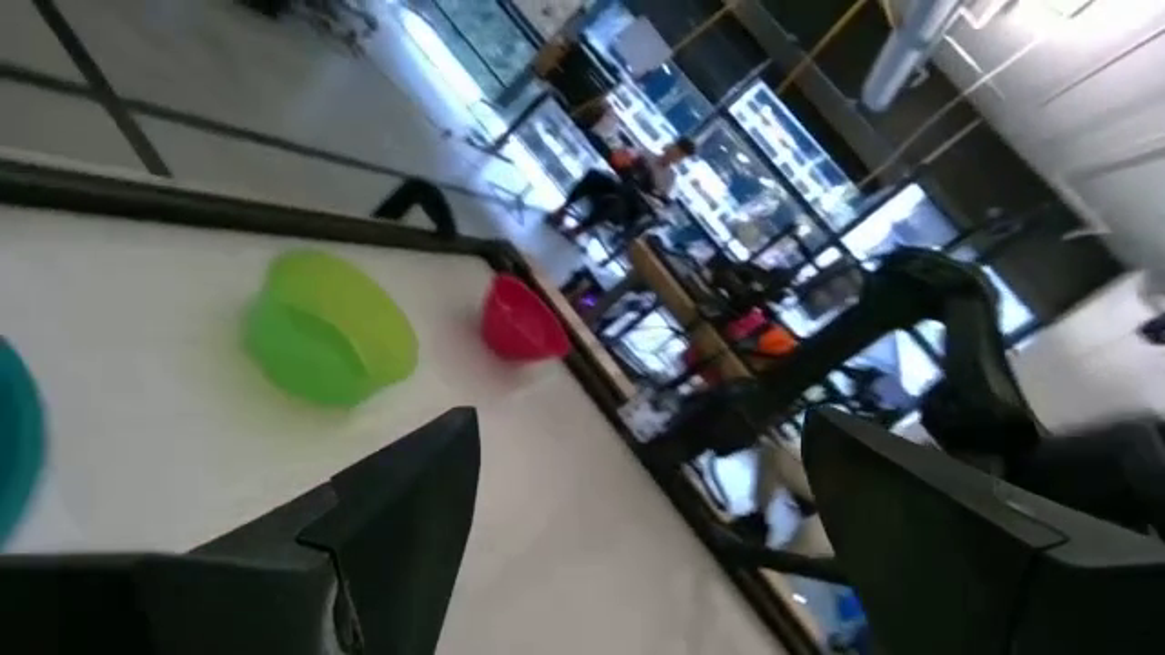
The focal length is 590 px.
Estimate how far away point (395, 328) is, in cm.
45.6
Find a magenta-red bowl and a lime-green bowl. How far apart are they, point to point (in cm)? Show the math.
Magenta-red bowl: at (523, 319), depth ≈ 68.3 cm
Lime-green bowl: at (328, 328), depth ≈ 41.7 cm
Offset across the image ≈ 11.0 cm
Depth offset = 68.3 − 41.7 = 26.6 cm
Total distance = √(offset across the image² + depth offset²) = √(11.0² + 26.6²) = 28.8 cm
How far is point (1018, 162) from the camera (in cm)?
351.8
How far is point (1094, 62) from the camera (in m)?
2.765
